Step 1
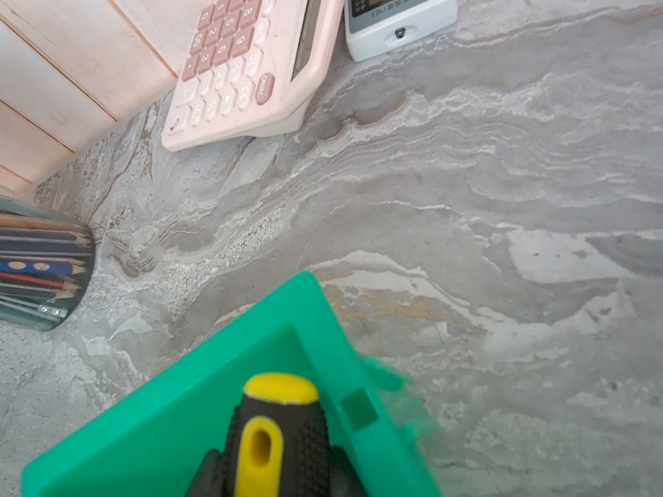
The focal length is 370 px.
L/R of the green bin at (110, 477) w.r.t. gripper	Left
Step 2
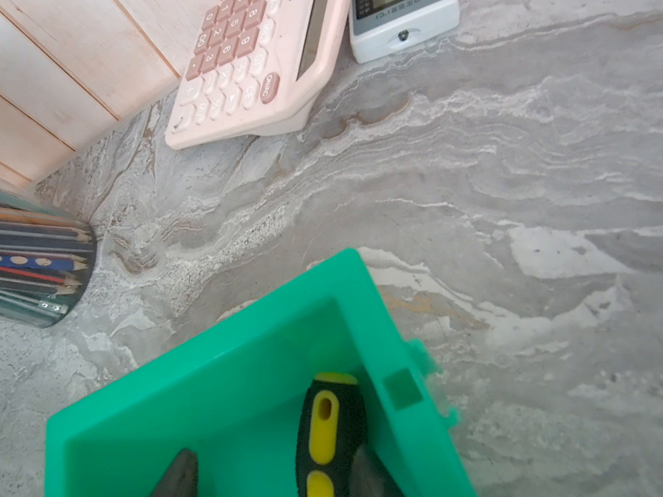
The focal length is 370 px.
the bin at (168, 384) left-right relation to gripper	Left
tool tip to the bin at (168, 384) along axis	1.1 inches
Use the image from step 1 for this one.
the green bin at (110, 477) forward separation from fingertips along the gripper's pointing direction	0.6 inches
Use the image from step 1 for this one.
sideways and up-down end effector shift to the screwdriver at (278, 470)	Left: 0.0 inches, up: 0.7 inches
